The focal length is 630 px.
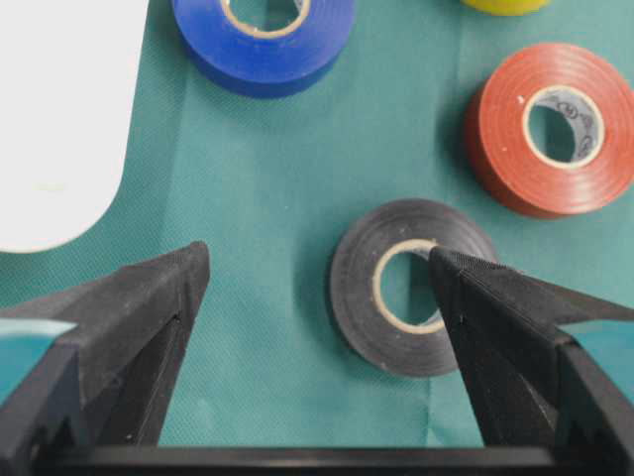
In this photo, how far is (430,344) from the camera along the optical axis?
0.243 meters

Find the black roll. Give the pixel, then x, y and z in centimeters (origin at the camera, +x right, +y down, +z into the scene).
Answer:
(416, 288), at (4.6, 2.3, 26.4)

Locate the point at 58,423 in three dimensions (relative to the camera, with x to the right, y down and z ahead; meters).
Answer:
(-0.034, 0.026, 0.087)

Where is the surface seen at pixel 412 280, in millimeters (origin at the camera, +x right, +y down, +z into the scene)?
(44, 19, 264)

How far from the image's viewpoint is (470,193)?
0.899 ft

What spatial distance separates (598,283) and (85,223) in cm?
21.4

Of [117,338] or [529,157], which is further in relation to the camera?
[529,157]

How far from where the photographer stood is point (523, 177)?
0.848 feet

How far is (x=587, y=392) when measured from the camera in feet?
0.295

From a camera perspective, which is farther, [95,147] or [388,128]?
[388,128]

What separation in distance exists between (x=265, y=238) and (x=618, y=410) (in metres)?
0.183

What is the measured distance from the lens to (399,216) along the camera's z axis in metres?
0.249

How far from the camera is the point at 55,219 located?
21.1 centimetres

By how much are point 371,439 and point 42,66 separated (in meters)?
0.200

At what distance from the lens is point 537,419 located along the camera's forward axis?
4.95 inches

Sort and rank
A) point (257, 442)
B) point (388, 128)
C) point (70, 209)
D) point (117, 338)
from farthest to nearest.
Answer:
1. point (388, 128)
2. point (257, 442)
3. point (70, 209)
4. point (117, 338)

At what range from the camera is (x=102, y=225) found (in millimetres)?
249

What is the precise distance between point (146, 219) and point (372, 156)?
0.323 ft
